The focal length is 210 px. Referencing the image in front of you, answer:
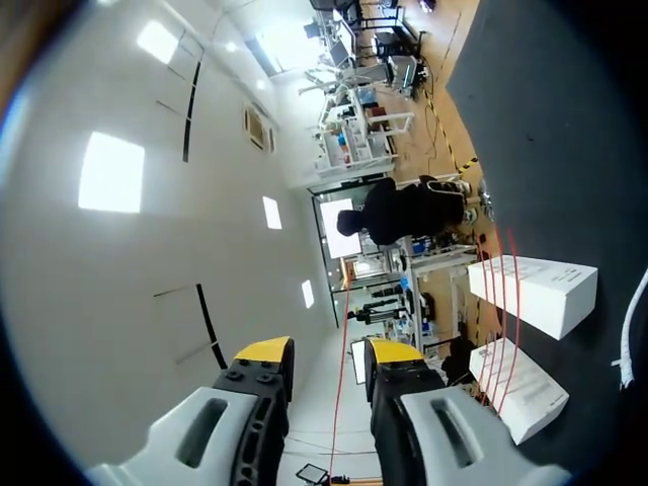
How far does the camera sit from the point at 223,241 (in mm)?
2280

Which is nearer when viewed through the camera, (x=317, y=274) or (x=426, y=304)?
(x=426, y=304)

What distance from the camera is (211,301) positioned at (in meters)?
1.873

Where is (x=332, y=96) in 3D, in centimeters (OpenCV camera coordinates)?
(4.0, -179.3, 207.6)

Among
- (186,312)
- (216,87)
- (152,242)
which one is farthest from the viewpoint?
(216,87)

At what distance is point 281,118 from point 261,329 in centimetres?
483.5

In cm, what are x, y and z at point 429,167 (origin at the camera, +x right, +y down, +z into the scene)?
(133.7, -106.6, 247.3)

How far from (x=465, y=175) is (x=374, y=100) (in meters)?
3.816

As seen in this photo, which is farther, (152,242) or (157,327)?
(152,242)

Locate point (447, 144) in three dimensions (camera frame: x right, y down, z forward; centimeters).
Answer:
(122.3, -107.5, 178.3)

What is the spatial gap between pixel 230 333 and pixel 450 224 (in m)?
2.349

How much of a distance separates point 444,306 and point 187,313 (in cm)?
342.3

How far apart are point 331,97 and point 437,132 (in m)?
1.292

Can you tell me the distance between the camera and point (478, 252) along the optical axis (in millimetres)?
1673

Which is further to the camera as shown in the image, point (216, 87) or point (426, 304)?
point (426, 304)

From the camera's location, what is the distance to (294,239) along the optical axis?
4791mm

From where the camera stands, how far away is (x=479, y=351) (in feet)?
1.197

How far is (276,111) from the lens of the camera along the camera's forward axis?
4.600 m

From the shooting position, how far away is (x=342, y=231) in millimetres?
1612

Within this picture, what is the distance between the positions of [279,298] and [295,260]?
1.258 meters

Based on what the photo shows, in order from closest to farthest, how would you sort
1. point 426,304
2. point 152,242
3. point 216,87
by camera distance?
1. point 152,242
2. point 216,87
3. point 426,304

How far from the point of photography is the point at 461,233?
79.29 inches

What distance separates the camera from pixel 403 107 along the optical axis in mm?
2622
